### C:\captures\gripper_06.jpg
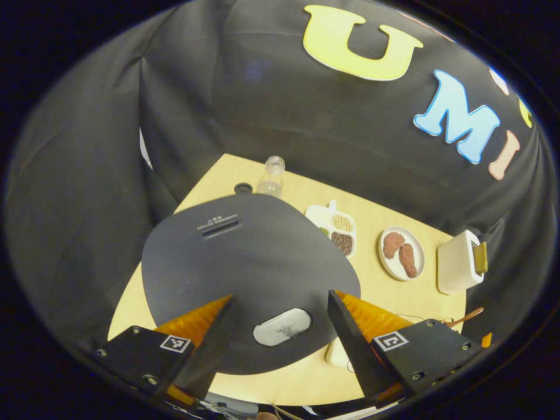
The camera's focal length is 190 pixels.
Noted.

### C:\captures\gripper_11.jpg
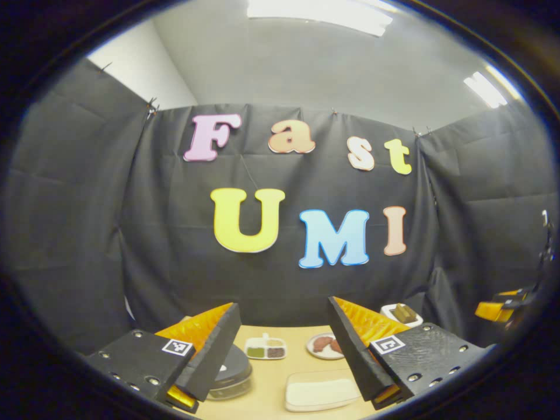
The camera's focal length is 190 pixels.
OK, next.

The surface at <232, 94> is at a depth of 177.5 centimetres.
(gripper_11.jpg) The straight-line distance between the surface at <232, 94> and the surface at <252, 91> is 25.5 centimetres.
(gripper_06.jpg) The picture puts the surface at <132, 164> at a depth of 55.8 centimetres.
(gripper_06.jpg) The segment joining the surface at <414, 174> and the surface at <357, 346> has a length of 72.9 centimetres.
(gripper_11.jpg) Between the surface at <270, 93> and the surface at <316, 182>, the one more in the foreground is the surface at <316, 182>.
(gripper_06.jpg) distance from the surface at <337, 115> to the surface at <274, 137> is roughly 23.4 centimetres
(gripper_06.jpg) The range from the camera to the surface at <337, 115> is 49.0 centimetres.
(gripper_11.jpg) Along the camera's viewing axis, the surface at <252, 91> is 172.3 centimetres out.
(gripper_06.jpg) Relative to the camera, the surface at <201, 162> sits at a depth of 74.0 centimetres.
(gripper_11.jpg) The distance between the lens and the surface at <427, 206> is 74.1 centimetres.
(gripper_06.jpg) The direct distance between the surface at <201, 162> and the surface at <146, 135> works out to 30.6 centimetres.
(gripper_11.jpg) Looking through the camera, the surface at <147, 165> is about 87.6 centimetres away.
